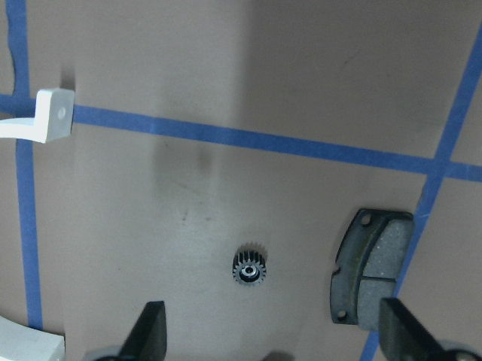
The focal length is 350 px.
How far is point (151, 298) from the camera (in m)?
0.239
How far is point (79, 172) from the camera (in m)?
0.206
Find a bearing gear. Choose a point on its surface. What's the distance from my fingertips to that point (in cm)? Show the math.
Where the fingertips would meet: pixel (270, 306), depth ≈ 16.0 cm
Bearing gear: pixel (248, 262), depth ≈ 21.9 cm
Ahead = object depth - fingertip depth = 21.9 - 16.0 = 5.9 cm
Right of the fingertips ≈ -0.9 cm
Down from the fingertips ≈ -0.7 cm
Straight-line distance = sqrt(ahead^2 + right^2 + down^2) = sqrt(5.9^2 + (-0.9)^2 + (-0.7)^2) = 6.0 cm
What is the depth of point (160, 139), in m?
0.200
